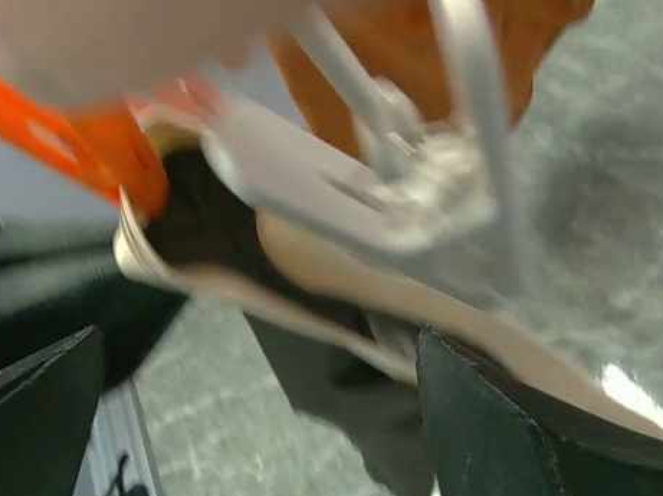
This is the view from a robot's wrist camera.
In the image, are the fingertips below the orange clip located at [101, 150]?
yes
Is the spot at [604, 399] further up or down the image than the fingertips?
down
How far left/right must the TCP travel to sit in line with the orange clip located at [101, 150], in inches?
left: 1.4
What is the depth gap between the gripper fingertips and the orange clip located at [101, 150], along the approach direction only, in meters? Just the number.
0.027
